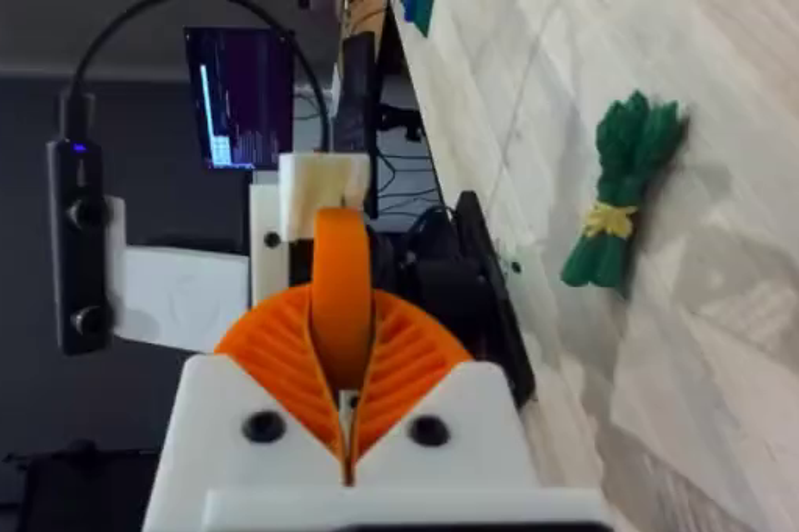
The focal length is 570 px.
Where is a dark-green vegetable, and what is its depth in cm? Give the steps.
Pixel: (623, 186)
Edge pixels: (579, 286), (652, 102)
Size in the image = √((652 - 579)² + (286 - 102)²) = 198 px
Actual size ≈ 9.9 cm
Distance = focal length × actual size / size in the image = 570 × 9.9 / 198 = 28.5 cm
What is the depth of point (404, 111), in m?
0.999
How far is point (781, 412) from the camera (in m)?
0.215
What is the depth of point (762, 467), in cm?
22.3
